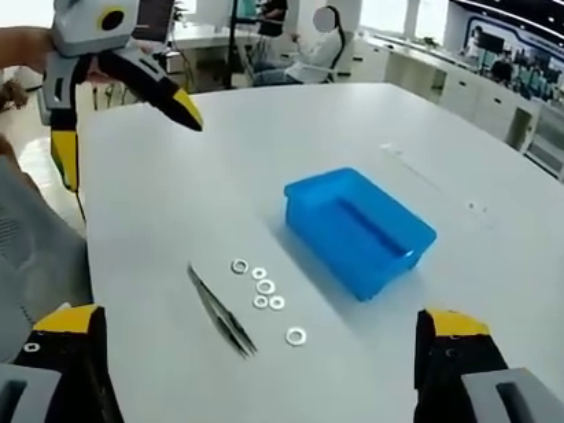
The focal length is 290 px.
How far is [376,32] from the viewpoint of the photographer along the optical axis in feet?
14.312

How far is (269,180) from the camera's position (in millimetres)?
458

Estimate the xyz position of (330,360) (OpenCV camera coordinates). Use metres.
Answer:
(0.046, 0.140, 0.244)

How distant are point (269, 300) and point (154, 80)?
0.252 m

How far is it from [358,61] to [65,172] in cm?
370.8

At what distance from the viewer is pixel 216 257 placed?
1.069ft

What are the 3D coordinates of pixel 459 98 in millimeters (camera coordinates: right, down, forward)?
(1689, -1009, 2211)

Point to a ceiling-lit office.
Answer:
(482, 25)

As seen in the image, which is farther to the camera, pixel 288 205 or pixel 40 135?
pixel 40 135

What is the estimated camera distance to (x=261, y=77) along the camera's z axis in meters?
2.147

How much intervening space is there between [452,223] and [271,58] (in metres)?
2.403

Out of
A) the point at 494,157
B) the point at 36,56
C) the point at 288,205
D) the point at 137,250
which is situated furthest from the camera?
the point at 494,157

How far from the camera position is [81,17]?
153 millimetres

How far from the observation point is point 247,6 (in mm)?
1601

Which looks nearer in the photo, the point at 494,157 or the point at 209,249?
the point at 209,249

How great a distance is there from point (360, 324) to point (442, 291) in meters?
0.126

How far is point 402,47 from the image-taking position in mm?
2879

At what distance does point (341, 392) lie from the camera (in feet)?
0.719
